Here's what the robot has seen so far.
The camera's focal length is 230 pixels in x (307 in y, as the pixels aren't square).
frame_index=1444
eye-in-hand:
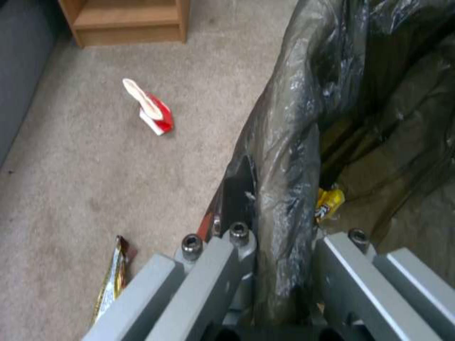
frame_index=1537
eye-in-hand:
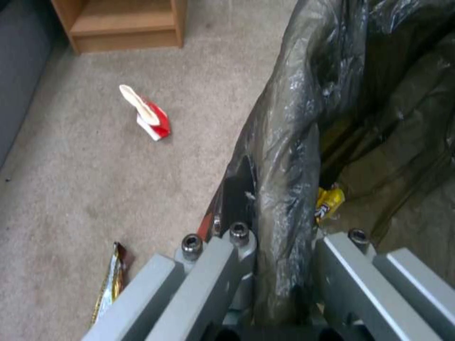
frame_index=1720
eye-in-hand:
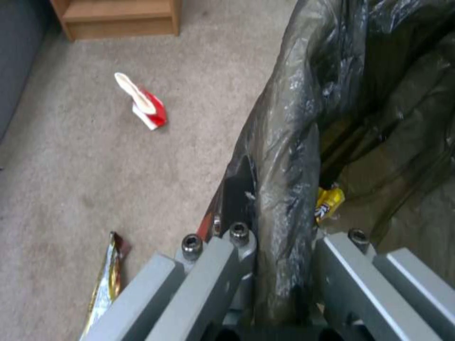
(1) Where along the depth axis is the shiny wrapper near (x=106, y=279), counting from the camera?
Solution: Roughly 0.459 m.
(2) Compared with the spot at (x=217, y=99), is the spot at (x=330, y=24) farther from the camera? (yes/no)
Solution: No.
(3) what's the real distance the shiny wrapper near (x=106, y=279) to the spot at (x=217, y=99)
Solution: About 0.456 m apart.
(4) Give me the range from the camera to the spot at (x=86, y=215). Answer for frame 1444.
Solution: 0.548 m or so.
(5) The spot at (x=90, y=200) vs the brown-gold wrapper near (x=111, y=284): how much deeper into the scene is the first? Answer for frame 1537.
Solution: The gap is 0.111 m.
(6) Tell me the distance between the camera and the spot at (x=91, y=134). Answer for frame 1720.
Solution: 0.647 m.
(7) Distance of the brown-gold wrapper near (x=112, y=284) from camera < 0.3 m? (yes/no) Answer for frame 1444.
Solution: No.
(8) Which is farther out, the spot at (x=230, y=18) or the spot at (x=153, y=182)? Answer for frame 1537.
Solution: It would be the spot at (x=230, y=18).
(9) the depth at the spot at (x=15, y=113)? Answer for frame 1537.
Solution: 0.667 m.
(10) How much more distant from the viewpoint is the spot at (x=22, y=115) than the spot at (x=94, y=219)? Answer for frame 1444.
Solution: 0.144 m behind.
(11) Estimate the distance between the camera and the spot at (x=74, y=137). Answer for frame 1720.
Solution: It's roughly 0.642 m from the lens.
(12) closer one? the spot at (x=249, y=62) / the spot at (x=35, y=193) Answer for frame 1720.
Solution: That's the spot at (x=35, y=193).
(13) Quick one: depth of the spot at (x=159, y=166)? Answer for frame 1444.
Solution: The spot at (x=159, y=166) sits about 0.606 m away.
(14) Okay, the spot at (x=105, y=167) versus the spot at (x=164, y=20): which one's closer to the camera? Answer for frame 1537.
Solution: The spot at (x=105, y=167) is closer.
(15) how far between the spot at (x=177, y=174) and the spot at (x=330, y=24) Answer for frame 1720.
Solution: Close to 0.494 m.
